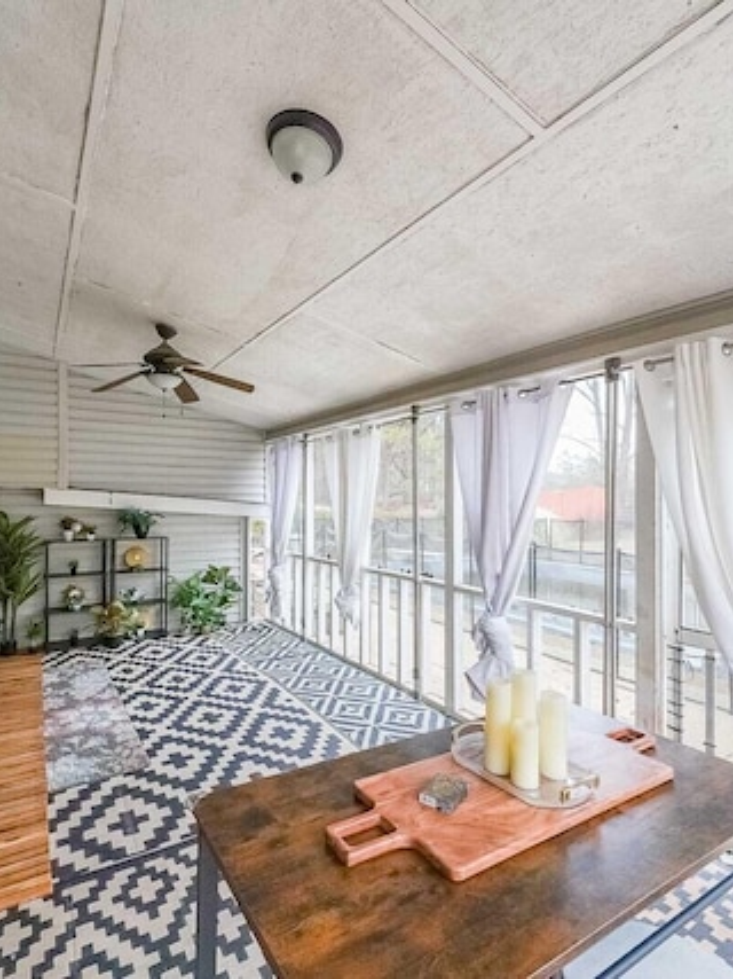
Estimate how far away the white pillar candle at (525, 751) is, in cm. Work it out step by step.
Edge pixels: (525, 720), (525, 790)
Actual size ≈ 17.1 cm
Apparent size = 790 − 720 = 70 px
Focal length ≈ 510 px
Depth = focal length × actual size / apparent size = 510 × 17.1 / 70 = 124.6 cm
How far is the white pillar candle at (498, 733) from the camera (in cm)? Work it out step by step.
Edge pixels: (500, 679), (497, 776)
Actual size ≈ 25.1 cm
Apparent size = √((500 − 497)² + (776 − 679)²) = 97 px
Depth = focal length × actual size / apparent size = 510 × 25.1 / 97 = 132.0 cm
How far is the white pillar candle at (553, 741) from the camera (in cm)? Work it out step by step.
Edge pixels: (551, 690), (553, 781)
Actual size ≈ 22.7 cm
Apparent size = √((553 − 551)² + (781 − 690)²) = 91 px
Depth = focal length × actual size / apparent size = 510 × 22.7 / 91 = 127.2 cm
